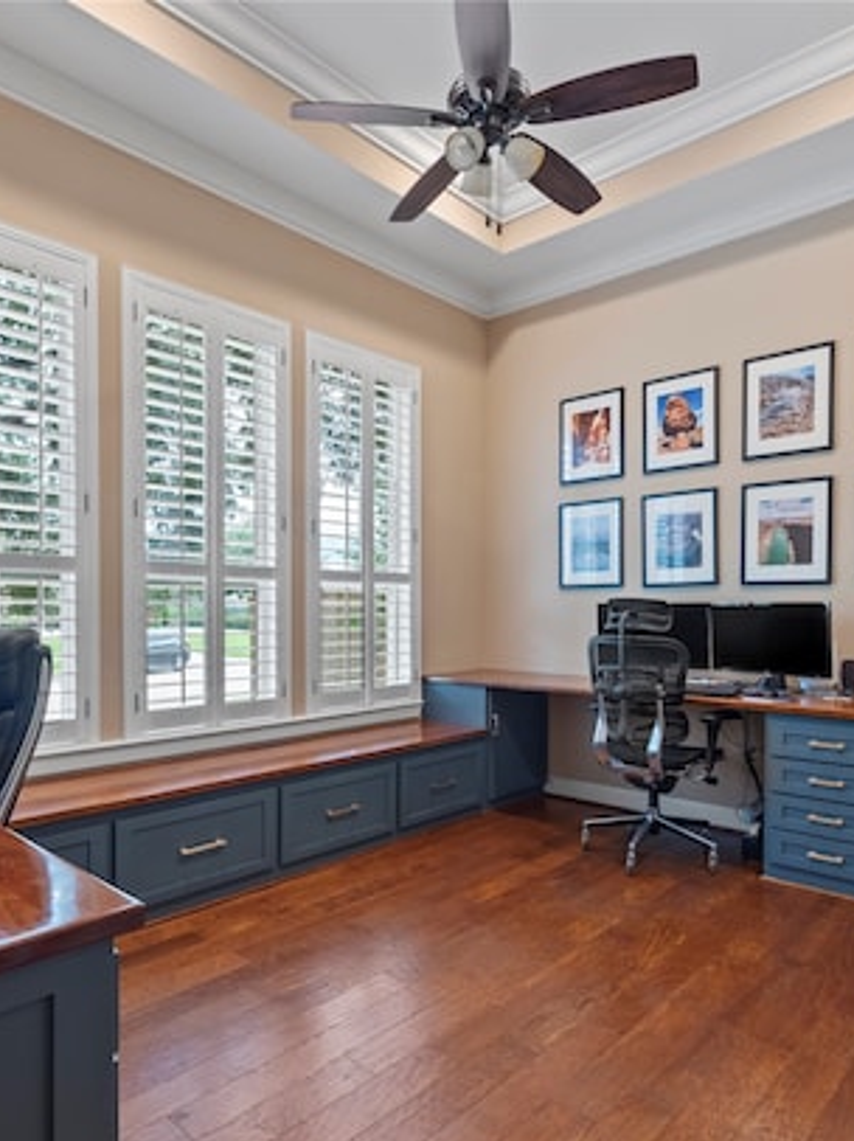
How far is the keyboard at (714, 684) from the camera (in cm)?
373.4
